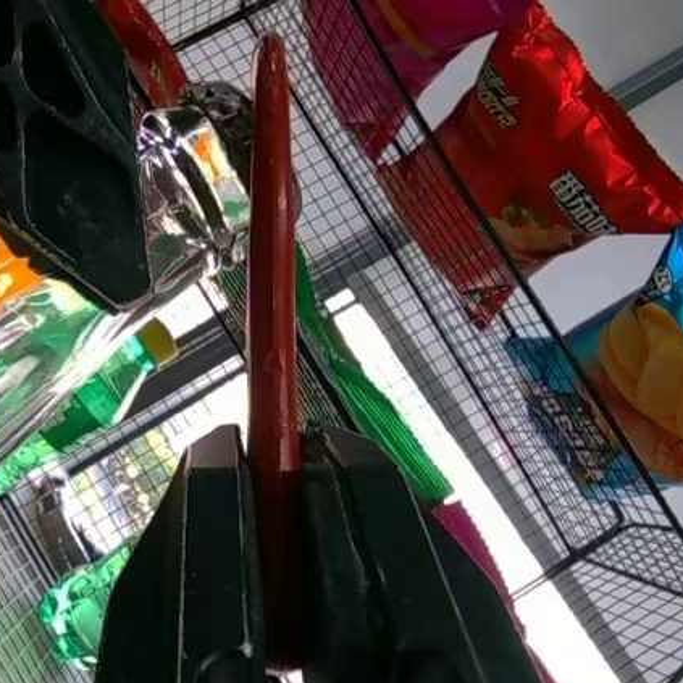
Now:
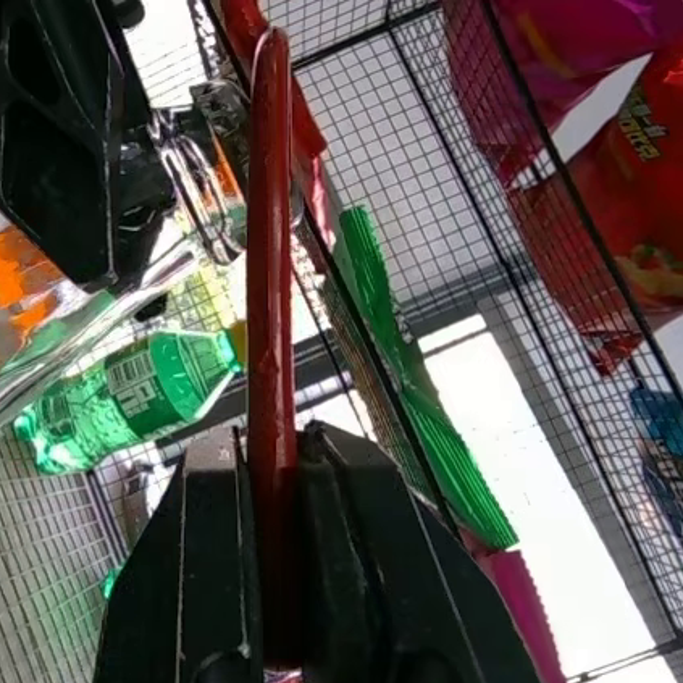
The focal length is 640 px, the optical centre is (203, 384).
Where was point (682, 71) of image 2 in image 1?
[526, 46]
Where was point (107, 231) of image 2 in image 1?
moved
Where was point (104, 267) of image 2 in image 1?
moved
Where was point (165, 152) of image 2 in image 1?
moved
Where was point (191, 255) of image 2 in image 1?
moved
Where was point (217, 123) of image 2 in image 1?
moved
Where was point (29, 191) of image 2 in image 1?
moved
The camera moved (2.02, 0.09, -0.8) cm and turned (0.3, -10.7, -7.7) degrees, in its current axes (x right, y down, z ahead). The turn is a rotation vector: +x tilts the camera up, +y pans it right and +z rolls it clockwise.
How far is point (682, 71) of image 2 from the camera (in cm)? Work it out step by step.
Match in image 1: (526, 46)
Lens distortion: small
With the camera's turn undone = (526, 46) rotated by (-0.3, 10.7, 7.7) degrees = (743, 67)
Shift in x = 743 - 682 = 61 px
Pixels from centre = 743 - 203 = 540 px
Depth = (focal length * move right - pixels from centre * move ahead) / shift = (640 * 2.02 - 540 * (-0.8)) / 61 = (1292.8 - (-432)) / 61 = 1724.8 / 61 = 28.3 cm
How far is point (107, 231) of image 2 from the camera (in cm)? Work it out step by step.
Match in image 1: it moved, so can't triangulate
Depth by eye ≈ 8.8 cm
